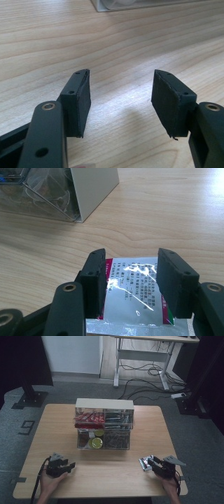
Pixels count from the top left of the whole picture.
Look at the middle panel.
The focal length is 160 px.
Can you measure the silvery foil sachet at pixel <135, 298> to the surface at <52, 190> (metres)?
About 0.148 metres
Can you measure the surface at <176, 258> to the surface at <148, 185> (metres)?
About 0.218 metres
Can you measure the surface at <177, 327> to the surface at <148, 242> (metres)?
About 0.091 metres
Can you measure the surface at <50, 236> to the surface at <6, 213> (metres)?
About 0.147 metres
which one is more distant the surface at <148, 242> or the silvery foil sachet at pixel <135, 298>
The surface at <148, 242>
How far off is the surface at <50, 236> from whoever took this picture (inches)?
About 8.5 inches
